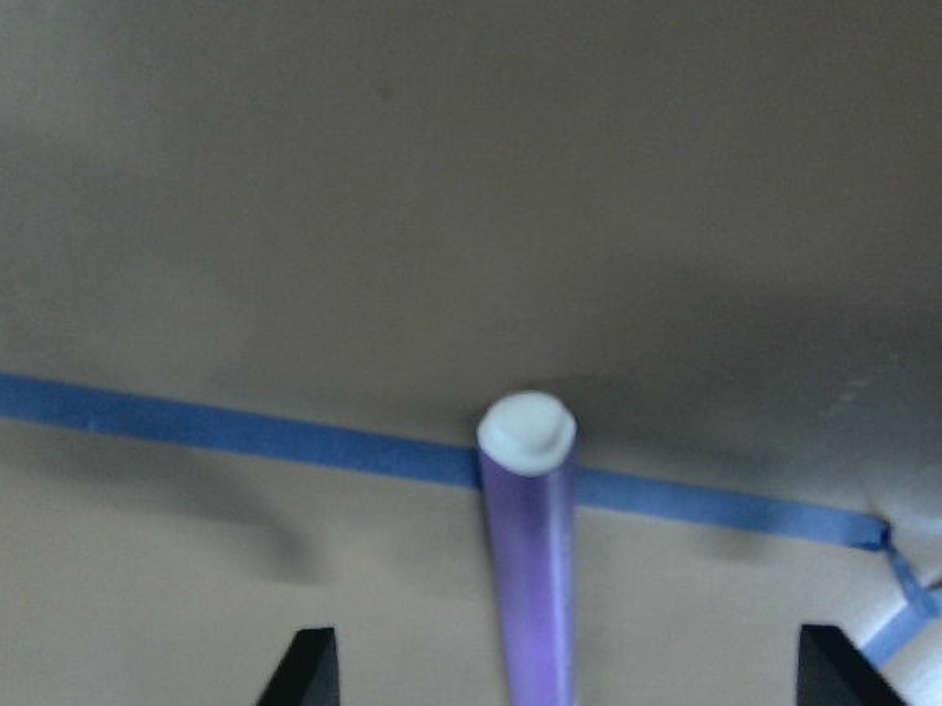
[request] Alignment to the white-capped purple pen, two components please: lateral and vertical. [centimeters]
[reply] left by 1.0 cm, up by 4.9 cm
